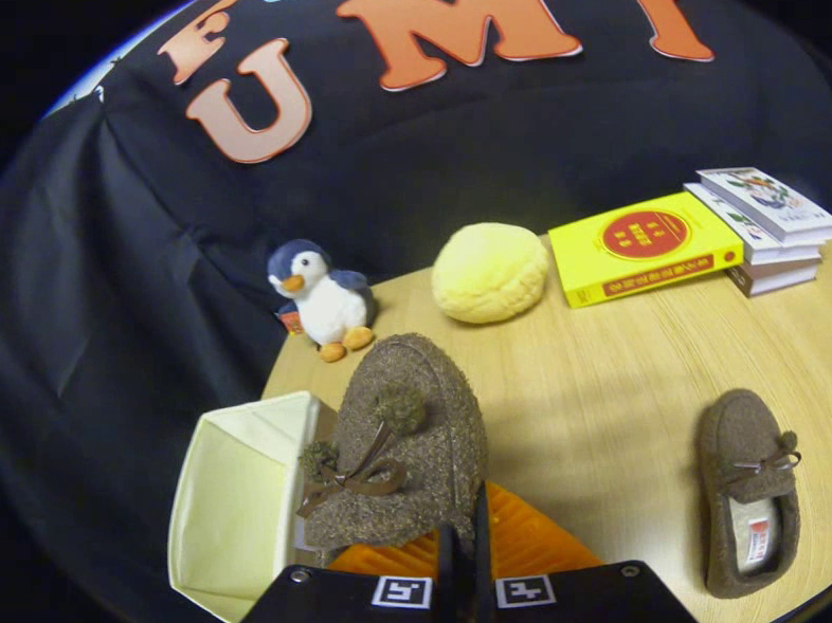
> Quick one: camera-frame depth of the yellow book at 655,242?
~416 millimetres
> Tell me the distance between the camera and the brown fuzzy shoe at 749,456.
~192 millimetres
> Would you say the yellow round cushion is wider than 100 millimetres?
yes
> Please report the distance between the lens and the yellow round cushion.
~430 millimetres
